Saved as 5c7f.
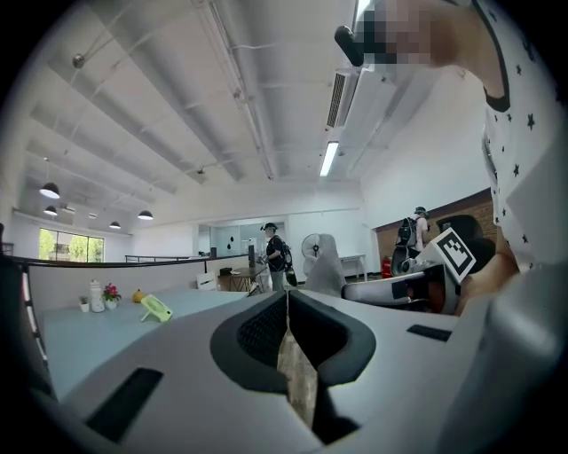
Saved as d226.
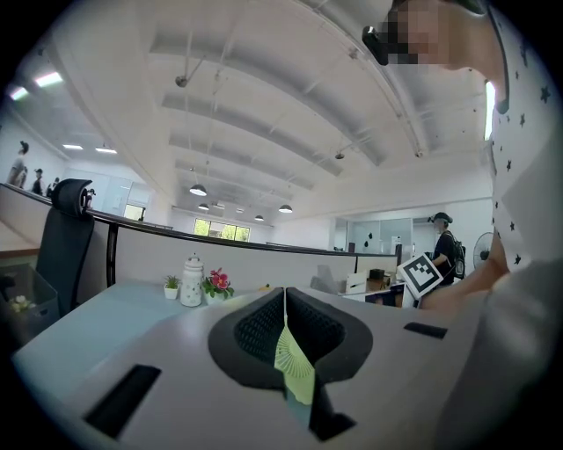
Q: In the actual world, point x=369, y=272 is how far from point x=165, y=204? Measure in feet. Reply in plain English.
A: Looks like 20.8 ft.
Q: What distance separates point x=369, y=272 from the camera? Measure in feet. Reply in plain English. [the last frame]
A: The depth is 4.5 ft.
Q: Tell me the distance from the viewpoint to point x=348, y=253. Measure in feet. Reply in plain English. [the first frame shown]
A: I'd estimate 12.3 ft.
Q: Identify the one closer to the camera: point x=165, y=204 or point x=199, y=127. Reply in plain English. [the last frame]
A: Looks like point x=199, y=127.
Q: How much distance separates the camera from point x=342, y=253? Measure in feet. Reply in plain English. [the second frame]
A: Its depth is about 3.7 ft.
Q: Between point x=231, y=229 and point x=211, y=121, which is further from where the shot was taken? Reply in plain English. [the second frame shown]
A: Looks like point x=231, y=229.
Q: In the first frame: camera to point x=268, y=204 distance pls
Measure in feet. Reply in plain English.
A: That's 14.0 ft.
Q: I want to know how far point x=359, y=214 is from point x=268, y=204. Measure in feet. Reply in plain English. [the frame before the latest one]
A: Close to 9.6 ft.
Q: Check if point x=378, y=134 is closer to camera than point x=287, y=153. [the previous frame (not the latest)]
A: yep
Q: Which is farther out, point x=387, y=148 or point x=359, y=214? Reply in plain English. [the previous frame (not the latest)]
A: Probably point x=359, y=214.
